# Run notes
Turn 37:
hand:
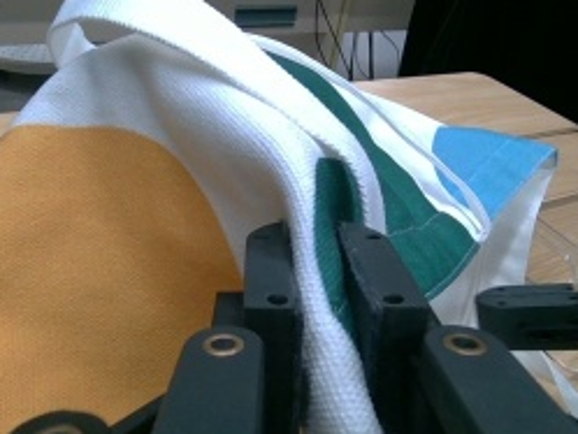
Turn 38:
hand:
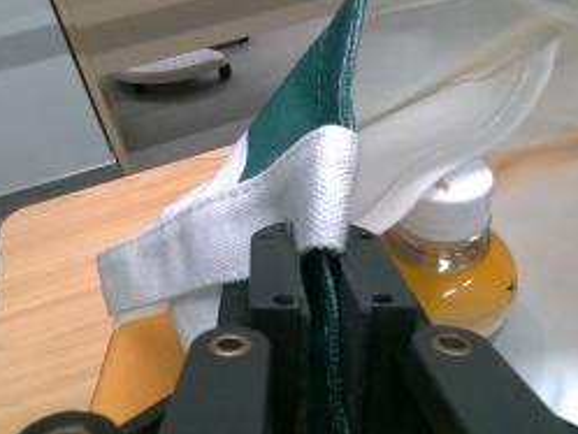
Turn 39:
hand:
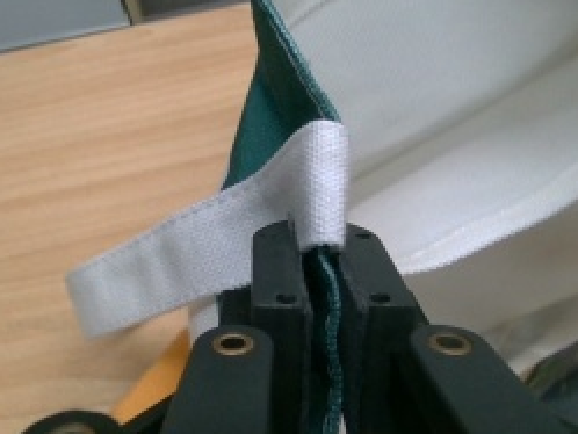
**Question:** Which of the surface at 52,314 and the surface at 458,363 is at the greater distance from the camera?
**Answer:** the surface at 52,314

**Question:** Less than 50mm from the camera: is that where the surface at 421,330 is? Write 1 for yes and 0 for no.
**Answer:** 0

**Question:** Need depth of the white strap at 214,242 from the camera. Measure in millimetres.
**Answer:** 120mm

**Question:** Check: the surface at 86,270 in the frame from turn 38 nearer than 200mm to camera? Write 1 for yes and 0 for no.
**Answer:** 0

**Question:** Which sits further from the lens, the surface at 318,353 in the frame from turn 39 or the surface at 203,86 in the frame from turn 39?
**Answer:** the surface at 203,86 in the frame from turn 39

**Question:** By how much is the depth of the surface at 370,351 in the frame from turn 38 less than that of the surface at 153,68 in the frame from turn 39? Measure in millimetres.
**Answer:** 231mm

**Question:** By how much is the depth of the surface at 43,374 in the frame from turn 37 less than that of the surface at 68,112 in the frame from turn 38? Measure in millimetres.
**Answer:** 1225mm

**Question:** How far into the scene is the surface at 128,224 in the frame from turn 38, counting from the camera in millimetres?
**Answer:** 425mm

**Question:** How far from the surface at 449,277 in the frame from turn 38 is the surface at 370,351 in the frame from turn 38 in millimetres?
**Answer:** 109mm

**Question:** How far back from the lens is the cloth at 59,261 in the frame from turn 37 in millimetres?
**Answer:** 121mm

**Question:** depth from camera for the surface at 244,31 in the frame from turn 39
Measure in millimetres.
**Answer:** 328mm

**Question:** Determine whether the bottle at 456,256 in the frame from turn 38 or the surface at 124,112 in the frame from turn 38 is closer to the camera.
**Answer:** the bottle at 456,256 in the frame from turn 38

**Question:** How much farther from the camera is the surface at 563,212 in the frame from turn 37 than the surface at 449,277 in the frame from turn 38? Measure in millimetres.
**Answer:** 305mm

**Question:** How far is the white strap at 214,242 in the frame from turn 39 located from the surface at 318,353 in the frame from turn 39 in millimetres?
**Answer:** 43mm

